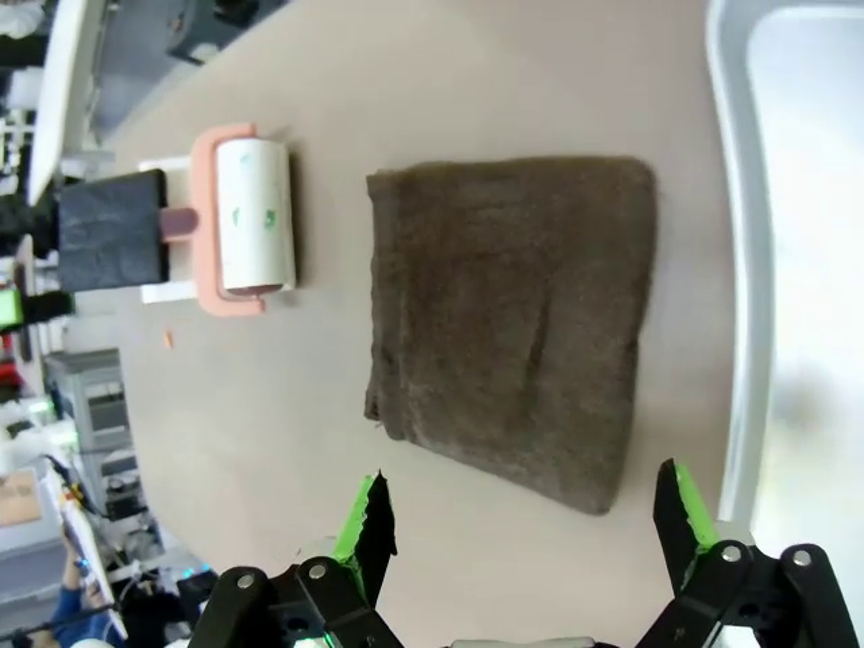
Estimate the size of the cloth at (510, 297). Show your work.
Actual span: about 16.3 cm
Opposite edges: (509, 478), (511, 160)
Span in pixels = sqrt((511 - 509)^2 + (478 - 160)^2) = 318 px
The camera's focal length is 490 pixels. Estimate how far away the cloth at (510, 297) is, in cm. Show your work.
Distance = focal length * actual span / span in pixels = 490 * 16.3 / 318 = 25.1 cm
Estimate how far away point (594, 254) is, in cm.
20.9
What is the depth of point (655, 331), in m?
0.203
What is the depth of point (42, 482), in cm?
204.2
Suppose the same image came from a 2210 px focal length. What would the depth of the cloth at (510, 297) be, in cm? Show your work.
Distance = focal length * actual span / span in pixels = 2210 * 16.3 / 318 = 113.3 cm
